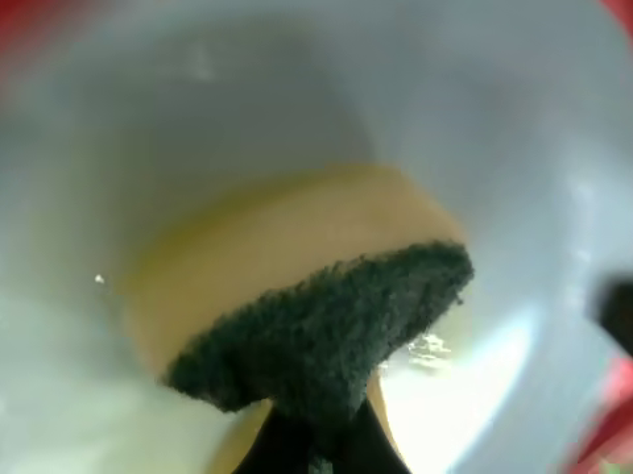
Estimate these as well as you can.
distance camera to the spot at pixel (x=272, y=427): 6.7 cm
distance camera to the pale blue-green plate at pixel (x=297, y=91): 8.0 cm
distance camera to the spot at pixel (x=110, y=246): 7.6 cm
